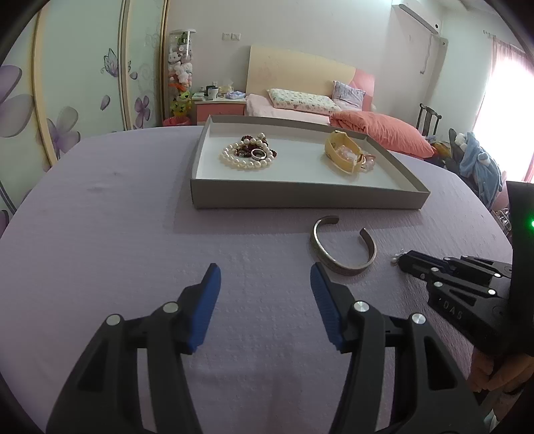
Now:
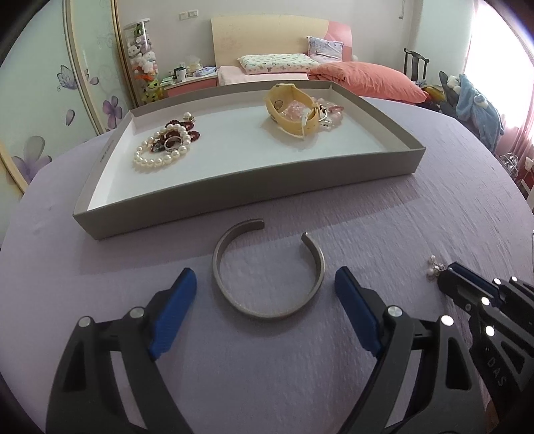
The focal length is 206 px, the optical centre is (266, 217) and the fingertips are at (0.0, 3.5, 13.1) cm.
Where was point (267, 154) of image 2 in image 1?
[330, 179]
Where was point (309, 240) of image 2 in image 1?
[367, 233]
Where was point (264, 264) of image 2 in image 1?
[340, 244]
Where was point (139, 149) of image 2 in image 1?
[225, 150]
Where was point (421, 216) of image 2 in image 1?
[424, 236]
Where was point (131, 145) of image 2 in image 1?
[212, 145]
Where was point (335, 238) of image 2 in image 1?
[377, 237]
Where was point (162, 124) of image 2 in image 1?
[236, 135]
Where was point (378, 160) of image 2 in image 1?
[401, 195]
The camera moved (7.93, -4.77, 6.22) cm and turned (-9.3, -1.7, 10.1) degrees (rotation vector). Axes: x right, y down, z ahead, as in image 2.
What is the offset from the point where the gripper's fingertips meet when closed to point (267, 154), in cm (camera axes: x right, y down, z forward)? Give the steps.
Same point in image 1: (330, 179)
Lens distortion: small
Without the rotation = (330, 179) rotated by (9.3, 1.7, -10.1) degrees = (329, 131)
Disparity in x = 329 - 267 = 62 px
Pixels from centre = 329 - 266 = 63 px
Depth = (focal length · move right - pixels from centre · move ahead) / disparity = (206 · 7.93 - 63 · 6.22) / 62 = (1633.58 - 391.86) / 62 = 1241.72 / 62 = 20.0 cm
Right of the camera ≈ 0.2 cm
Down from the camera ≈ -6.4 cm
From the fingertips = (right, down, depth) - fingertips = (0.2, -6.4, 20.0) - (0.0, 3.5, 13.1) = (0.2, -9.9, 6.9) cm
Between the fingers? no
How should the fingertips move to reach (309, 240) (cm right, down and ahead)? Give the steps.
Same point in image 1: (367, 233)
Lens distortion: too large to triangulate
Estimated depth ≈ 12.7 cm
Right of the camera = (x - centre x) · depth / focal length = (309 - 266) · 12.7 / 206 = 2.7 cm
Down from the camera = (y - centre y) · depth / focal length = (240 - 217) · 12.7 / 206 = 1.4 cm
From the fingertips = (right, down, depth) - fingertips = (2.7, 1.4, 12.7) - (0.0, 3.5, 13.1) = (2.7, -2.1, -0.4) cm
Between the fingers? no
